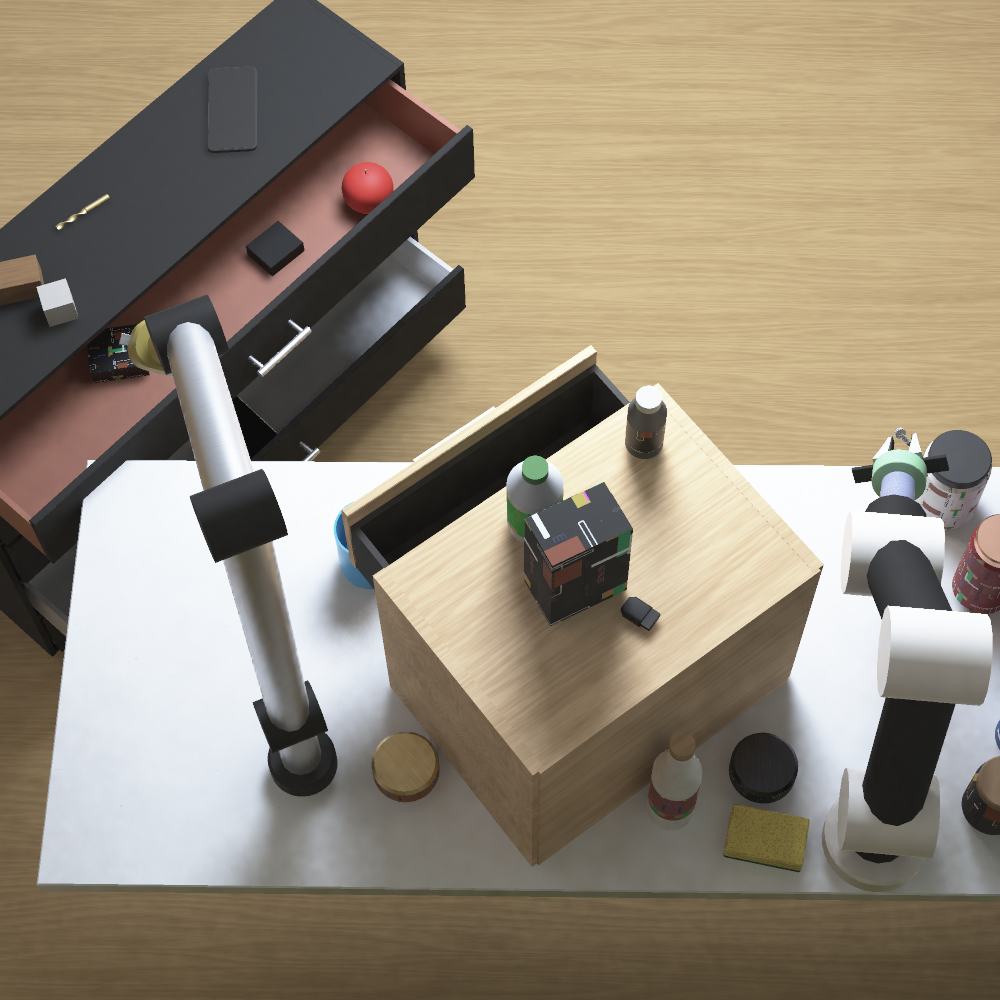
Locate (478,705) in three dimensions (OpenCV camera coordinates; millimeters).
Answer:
(-24, 230, 2302)

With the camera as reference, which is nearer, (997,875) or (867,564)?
(867,564)

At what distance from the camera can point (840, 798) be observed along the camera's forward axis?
2514 mm

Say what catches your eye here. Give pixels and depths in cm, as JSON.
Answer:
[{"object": "bottle", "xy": [674, 784], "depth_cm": 245.4}, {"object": "plug", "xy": [639, 613], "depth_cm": 233.6}]

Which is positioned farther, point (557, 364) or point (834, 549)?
point (557, 364)

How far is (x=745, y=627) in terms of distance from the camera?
2351mm

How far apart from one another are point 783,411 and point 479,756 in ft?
4.36

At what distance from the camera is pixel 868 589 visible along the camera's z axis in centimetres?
242.0

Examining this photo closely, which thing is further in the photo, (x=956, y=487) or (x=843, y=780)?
(x=956, y=487)

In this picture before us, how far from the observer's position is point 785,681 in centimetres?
267.2

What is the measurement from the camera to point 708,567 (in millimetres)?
2376

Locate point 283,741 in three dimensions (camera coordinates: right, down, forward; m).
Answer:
(-0.258, 0.288, 2.453)

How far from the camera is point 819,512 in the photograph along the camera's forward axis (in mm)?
2789

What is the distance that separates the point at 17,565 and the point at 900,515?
136.0cm

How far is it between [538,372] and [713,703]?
1220 millimetres

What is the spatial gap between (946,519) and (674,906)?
0.82m

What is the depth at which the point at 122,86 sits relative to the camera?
3922 mm

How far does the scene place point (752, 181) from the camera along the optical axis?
12.491 feet
